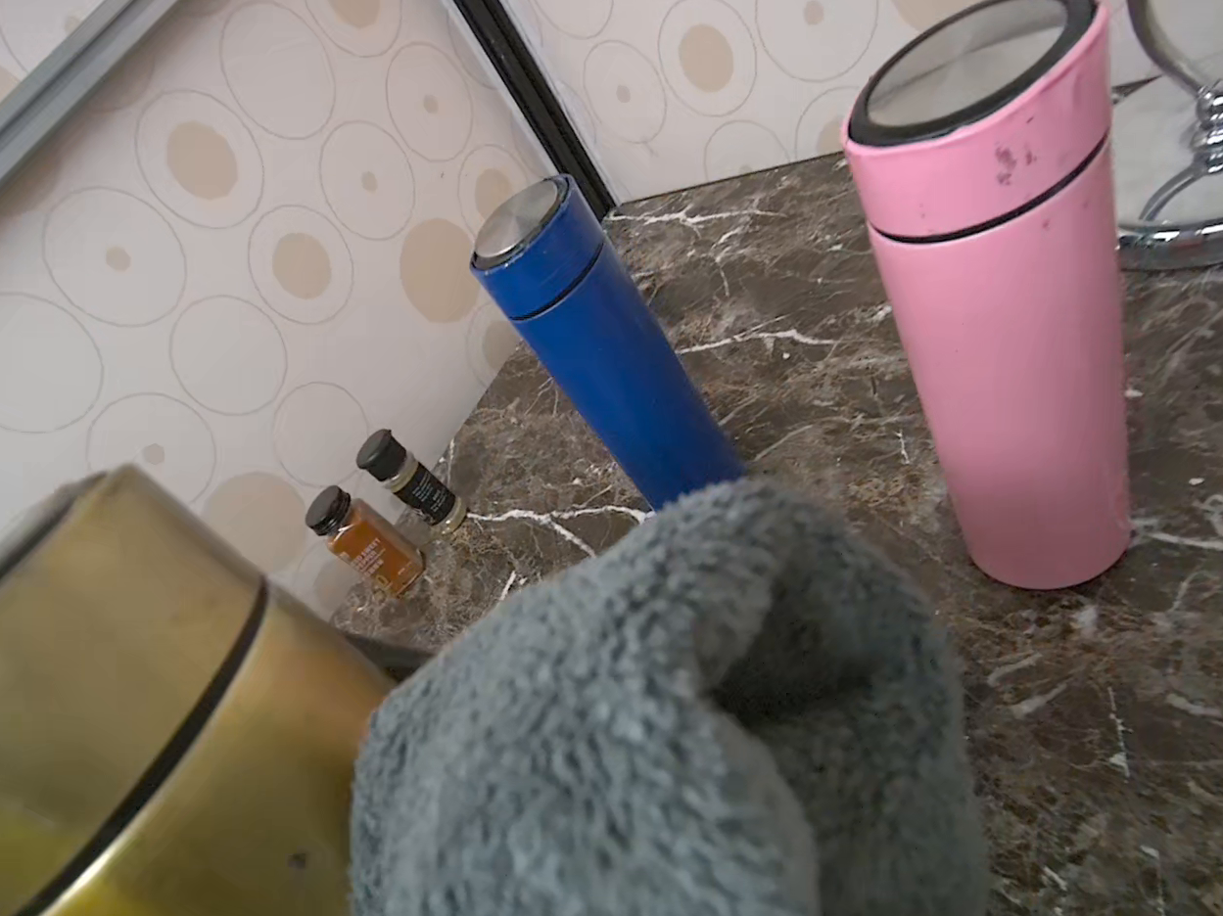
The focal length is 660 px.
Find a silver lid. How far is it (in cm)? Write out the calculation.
Pixel: (519, 219)
Edge pixels: (475, 256), (563, 182)
Span in the image = sqrt((563 - 475)^2 + (256 - 182)^2) = 115 px
Real span ≈ 5.3 cm
Depth = focal length * real span / span in the image = 660 * 5.3 / 115 = 30.4 cm
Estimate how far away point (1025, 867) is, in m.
0.26
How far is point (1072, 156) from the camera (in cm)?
17.2
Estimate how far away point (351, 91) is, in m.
0.65
